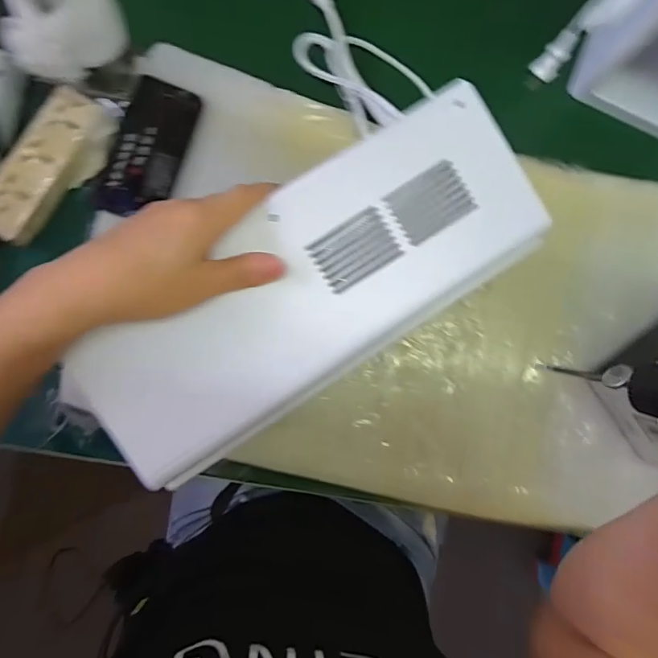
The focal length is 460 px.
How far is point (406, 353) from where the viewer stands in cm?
52.5

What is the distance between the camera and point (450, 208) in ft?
1.091

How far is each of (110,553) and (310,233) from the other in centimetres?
67.0

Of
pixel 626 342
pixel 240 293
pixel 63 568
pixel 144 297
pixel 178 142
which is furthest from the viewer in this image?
pixel 63 568

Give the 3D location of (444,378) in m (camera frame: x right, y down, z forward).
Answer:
(0.134, 0.057, 0.529)

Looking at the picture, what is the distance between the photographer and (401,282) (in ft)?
1.085

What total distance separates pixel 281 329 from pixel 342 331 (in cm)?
4.3

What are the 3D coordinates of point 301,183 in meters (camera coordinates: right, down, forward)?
(-0.020, -0.103, 0.321)

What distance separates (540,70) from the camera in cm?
47.6

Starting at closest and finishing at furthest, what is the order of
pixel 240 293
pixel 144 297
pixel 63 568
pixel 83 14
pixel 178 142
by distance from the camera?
1. pixel 144 297
2. pixel 240 293
3. pixel 83 14
4. pixel 178 142
5. pixel 63 568

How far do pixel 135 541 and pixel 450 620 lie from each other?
0.501 m

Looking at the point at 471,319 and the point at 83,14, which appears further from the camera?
the point at 471,319

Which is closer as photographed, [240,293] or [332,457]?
[240,293]

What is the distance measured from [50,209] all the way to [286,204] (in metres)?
0.320

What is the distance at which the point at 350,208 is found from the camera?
12.83 inches

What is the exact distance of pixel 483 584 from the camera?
0.543 m

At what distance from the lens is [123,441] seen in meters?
0.303

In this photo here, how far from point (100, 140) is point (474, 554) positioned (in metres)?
0.653

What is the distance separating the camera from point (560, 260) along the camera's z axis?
0.556 metres

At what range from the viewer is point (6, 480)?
0.615 metres

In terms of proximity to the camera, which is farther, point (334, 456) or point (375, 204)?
point (334, 456)

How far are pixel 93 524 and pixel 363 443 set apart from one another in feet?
1.574

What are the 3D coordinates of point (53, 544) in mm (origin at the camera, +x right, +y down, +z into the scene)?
(-402, 315, 665)
